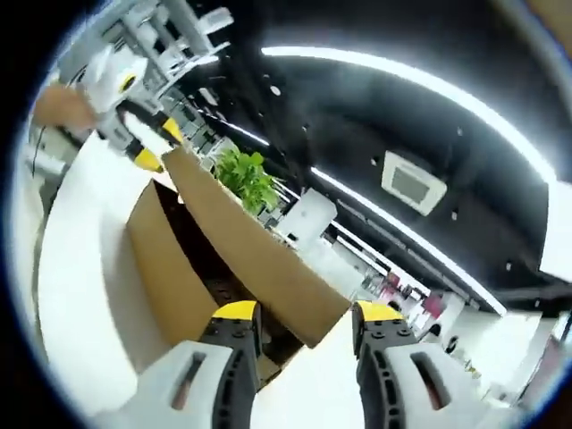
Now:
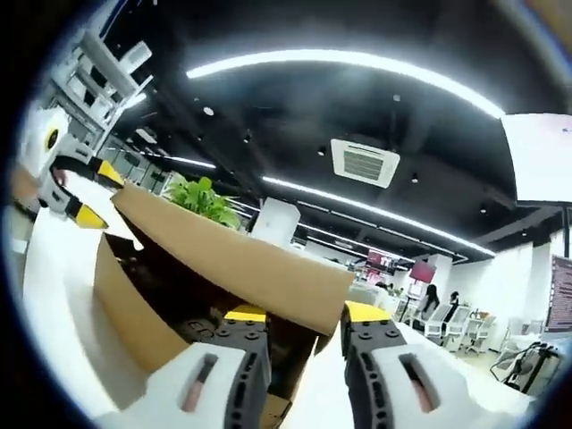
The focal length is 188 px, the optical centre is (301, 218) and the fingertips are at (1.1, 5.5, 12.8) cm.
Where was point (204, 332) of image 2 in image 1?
[223, 293]
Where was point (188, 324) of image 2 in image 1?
[211, 281]
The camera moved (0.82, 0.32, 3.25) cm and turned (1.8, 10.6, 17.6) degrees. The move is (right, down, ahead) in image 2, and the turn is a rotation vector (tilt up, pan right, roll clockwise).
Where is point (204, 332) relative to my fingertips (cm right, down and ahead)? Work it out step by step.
In image 1: (223, 293)
Lens distortion: too large to triangulate
Depth by eye ≈ 14.2 cm
Right of the camera ≈ -9.6 cm
Down from the camera ≈ 11.3 cm
From the fingertips = (right, down, depth) - fingertips = (-9.6, 11.3, 14.2) - (1.1, 5.5, 12.8) = (-10.7, 5.8, 1.4) cm
Would closing now pinch that exact spot? no
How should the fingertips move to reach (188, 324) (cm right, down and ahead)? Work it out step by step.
In image 1: (211, 281)
Lens distortion: too large to triangulate
Depth by eye ≈ 13.8 cm
Right of the camera ≈ -11.1 cm
Down from the camera ≈ 10.5 cm
From the fingertips = (right, down, depth) - fingertips = (-11.1, 10.5, 13.8) - (1.1, 5.5, 12.8) = (-12.2, 5.0, 1.0) cm
Would closing now pinch that exact spot? no
